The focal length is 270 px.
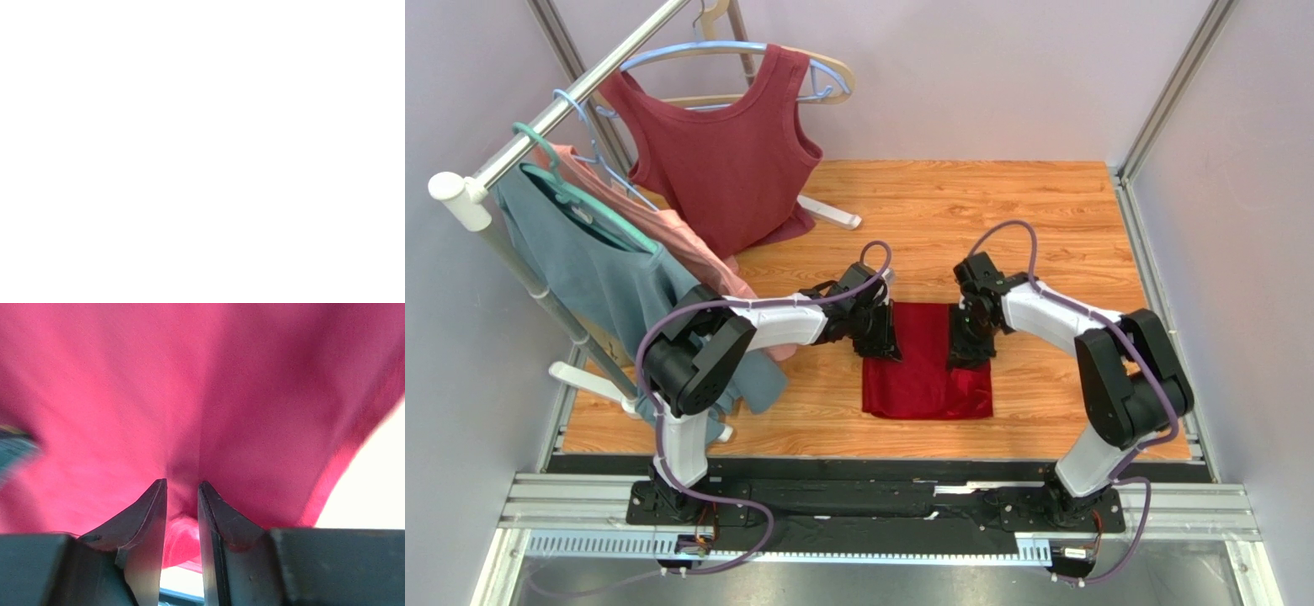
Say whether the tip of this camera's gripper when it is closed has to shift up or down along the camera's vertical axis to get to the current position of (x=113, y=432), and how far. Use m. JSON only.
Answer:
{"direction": "up", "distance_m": 0.028}

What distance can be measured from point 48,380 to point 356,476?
0.154 m

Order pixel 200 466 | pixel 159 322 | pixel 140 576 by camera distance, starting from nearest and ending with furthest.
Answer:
pixel 140 576, pixel 159 322, pixel 200 466

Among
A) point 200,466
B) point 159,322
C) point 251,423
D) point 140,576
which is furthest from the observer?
point 200,466

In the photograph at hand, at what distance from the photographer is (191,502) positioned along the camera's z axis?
163mm

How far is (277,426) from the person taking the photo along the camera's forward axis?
117mm

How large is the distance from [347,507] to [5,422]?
198 mm

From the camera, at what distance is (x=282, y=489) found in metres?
0.141

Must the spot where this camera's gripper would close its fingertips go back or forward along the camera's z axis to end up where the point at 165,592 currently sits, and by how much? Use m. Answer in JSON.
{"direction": "forward", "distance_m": 0.139}

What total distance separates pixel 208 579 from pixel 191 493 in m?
0.075

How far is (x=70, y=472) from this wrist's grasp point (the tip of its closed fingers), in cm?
7.7

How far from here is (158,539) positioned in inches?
4.24

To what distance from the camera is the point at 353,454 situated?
0.122 meters

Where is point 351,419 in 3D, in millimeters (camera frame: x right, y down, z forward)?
(57, -13, 109)

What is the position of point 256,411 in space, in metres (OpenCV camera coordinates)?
(0.022, -0.018, 0.114)

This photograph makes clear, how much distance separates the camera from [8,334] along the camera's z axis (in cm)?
11.2

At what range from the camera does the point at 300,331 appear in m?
0.090

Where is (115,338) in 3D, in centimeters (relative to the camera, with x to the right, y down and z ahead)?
(-3.4, -4.6, 10.5)

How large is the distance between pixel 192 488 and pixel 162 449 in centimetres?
3.1

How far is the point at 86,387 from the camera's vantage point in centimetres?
12.3

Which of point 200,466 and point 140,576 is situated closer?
point 140,576

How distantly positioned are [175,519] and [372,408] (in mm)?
125

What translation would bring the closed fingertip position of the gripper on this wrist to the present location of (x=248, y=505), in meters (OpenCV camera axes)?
(0.038, 0.012, 0.005)

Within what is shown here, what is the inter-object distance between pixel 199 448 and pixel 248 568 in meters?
0.091

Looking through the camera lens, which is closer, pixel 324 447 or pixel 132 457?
pixel 324 447

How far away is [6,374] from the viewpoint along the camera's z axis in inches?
5.04
